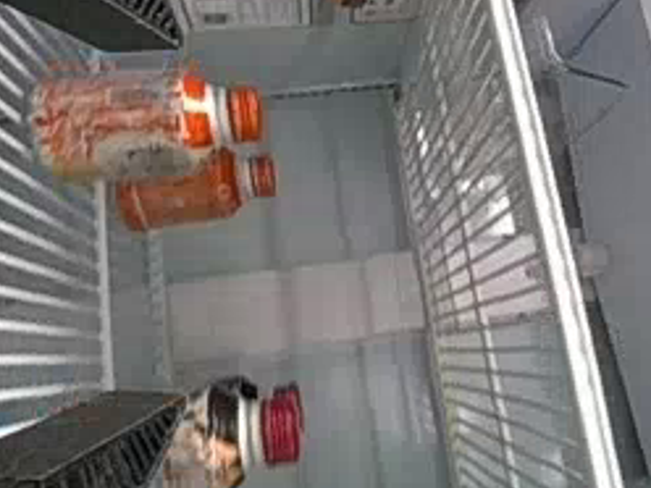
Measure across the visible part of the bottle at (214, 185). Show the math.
True size ~ 12.8 cm
Opposite edges: (124, 217), (273, 165)
Size in pixels = sqrt((273 - 124)**2 + (217 - 165)**2) = 158 px
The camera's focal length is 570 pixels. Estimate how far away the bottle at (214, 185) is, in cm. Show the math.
Distance from the camera = focal length * true size / size in pixels = 570 * 12.8 / 158 = 46.2 cm
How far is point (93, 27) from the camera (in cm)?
15.3
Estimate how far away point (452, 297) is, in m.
0.536
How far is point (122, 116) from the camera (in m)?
0.329
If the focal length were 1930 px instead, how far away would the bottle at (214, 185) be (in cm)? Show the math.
Distance from the camera = focal length * true size / size in pixels = 1930 * 12.8 / 158 = 156.4 cm
